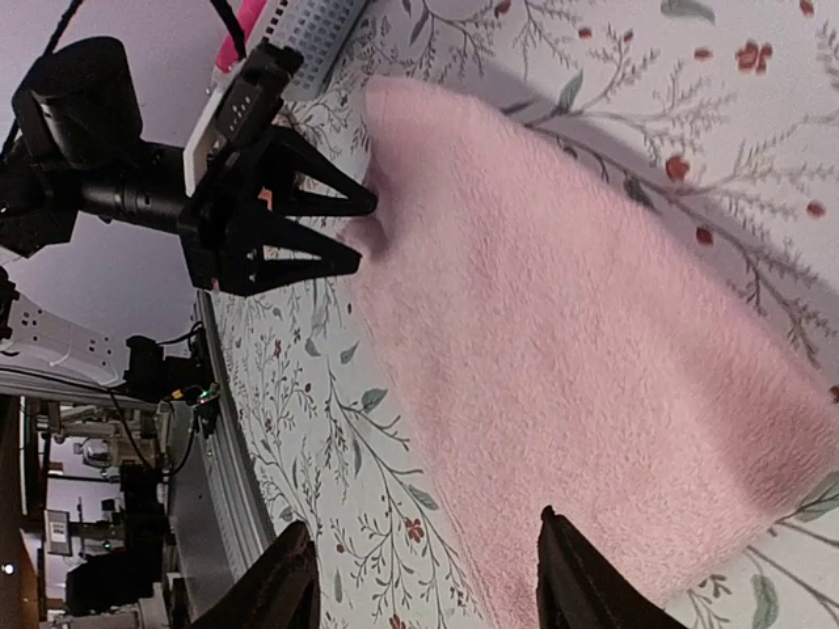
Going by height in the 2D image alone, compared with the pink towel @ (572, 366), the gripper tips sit lower.
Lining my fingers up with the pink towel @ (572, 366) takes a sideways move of 5.9 cm right.
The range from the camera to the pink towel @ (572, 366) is 17.0 cm.
